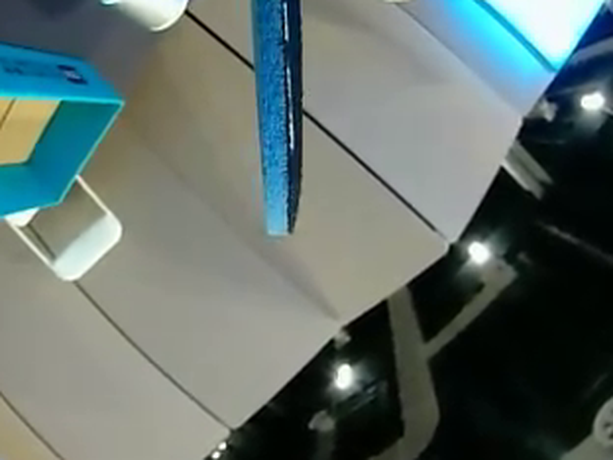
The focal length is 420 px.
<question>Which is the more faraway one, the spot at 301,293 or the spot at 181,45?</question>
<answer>The spot at 301,293</answer>
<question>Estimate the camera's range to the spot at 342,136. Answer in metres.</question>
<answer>1.64 meters</answer>
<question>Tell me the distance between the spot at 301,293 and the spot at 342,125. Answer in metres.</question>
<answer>0.88 meters</answer>
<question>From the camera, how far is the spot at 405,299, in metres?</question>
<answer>5.53 meters</answer>
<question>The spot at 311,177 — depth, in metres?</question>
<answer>1.75 meters</answer>
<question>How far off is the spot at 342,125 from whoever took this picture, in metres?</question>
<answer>1.64 meters</answer>
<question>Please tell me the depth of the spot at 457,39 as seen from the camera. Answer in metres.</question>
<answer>1.80 meters</answer>
